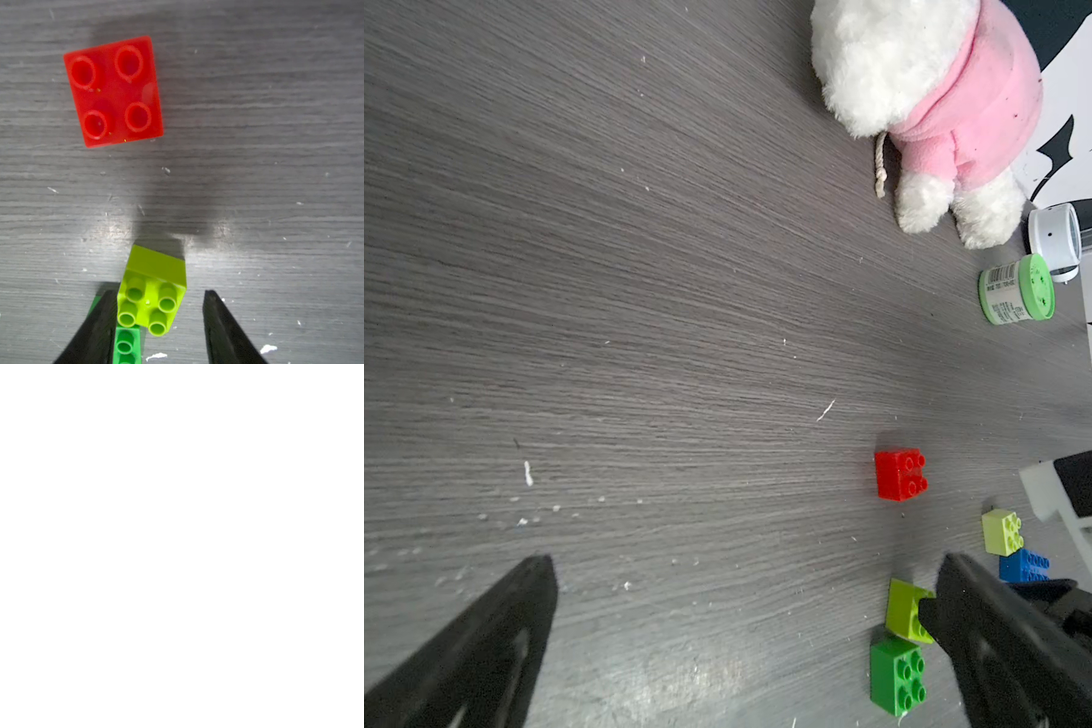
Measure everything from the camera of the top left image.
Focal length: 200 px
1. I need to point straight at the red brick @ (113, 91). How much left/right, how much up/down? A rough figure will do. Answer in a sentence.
The gripper is lined up with the red brick @ (113, 91) once it moves 1 inch left and 3 inches up.
